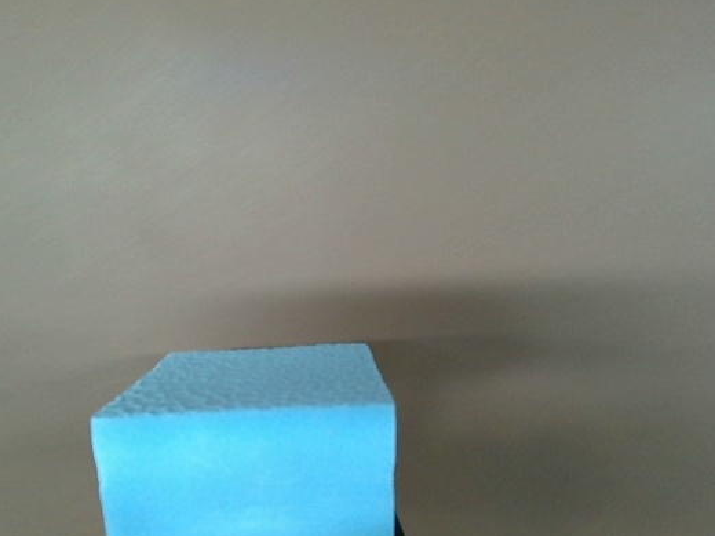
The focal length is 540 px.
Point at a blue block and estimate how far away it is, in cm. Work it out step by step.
Location: (247, 460)
Edge pixels: (97, 462), (394, 462)
Apparent span = 394 - 97 = 297 px
Real span ≈ 5.8 cm
Depth = focal length * real span / apparent span = 540 * 5.8 / 297 = 10.5 cm
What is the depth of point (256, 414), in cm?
10.3
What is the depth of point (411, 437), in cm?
18.8
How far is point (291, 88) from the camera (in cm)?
17.1
